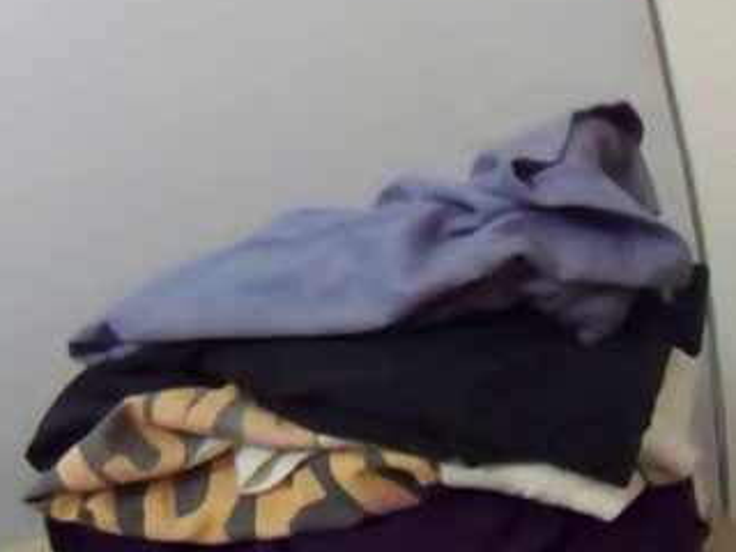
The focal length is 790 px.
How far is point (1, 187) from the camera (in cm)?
59.6
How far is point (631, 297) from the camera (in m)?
0.29
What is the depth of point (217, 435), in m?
0.34
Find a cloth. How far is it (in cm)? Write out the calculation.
Position in the image: (157, 477)
Edges: (232, 387), (232, 539)
Size in the image = 539 - 387 = 152 px
Physical size ≈ 6.8 cm
Depth = focal length * physical size / size in the image = 790 * 6.8 / 152 = 35.3 cm
